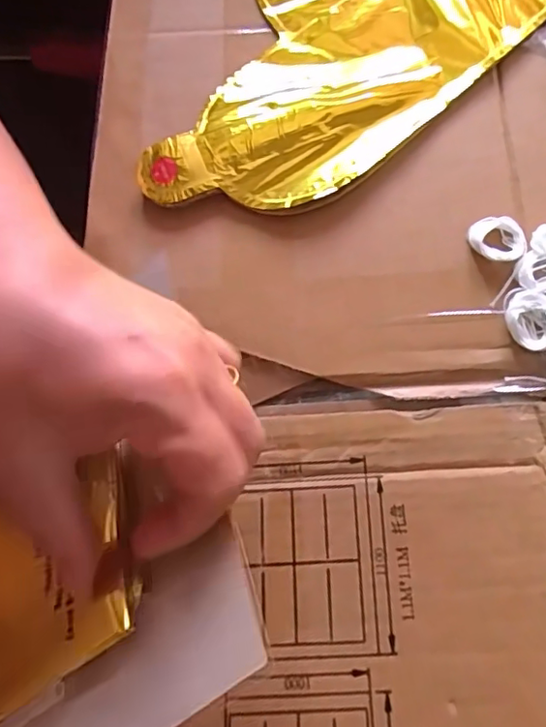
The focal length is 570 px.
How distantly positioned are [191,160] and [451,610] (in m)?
0.26

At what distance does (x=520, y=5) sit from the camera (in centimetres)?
32.5

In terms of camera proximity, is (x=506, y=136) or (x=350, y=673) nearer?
(x=350, y=673)

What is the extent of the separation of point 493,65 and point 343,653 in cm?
32.9

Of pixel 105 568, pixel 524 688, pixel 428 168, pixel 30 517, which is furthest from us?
pixel 428 168

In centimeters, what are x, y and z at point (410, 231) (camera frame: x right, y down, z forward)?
(7.8, -7.5, 30.9)

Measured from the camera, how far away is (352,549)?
29.4 cm

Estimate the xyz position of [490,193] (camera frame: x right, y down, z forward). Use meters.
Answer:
(0.126, -0.099, 0.309)

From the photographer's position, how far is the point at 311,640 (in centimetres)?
29.1

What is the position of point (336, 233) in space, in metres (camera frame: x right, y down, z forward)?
(0.036, -0.075, 0.315)

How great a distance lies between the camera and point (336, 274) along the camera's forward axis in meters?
0.31

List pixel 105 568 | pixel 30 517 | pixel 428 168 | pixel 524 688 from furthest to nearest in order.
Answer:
pixel 428 168 > pixel 524 688 > pixel 105 568 > pixel 30 517

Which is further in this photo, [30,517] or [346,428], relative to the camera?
[346,428]

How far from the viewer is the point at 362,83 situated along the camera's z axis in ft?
1.06

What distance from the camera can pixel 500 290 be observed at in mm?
296

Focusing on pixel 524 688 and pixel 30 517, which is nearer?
pixel 30 517

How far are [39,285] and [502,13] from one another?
334 mm

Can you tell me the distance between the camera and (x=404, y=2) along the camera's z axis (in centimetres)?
33.1

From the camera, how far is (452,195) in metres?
0.31

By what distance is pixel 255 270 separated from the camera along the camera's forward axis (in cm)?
31.4

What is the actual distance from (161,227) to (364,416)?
156mm

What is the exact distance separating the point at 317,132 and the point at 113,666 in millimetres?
269

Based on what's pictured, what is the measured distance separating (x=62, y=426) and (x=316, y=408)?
0.14 metres
